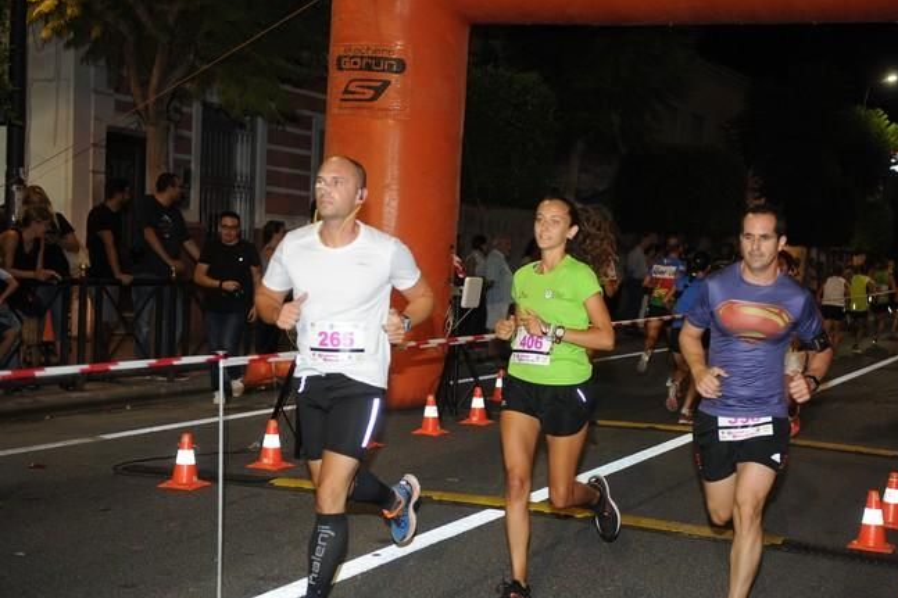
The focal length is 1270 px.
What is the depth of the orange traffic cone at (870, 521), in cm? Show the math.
Edge pixels: (870, 489), (870, 553)
Real size ≈ 37.5 cm
Size in the image = 553 - 489 = 64 px
Depth = focal length * real size / size in the image = 1270 * 37.5 / 64 = 744.1 cm
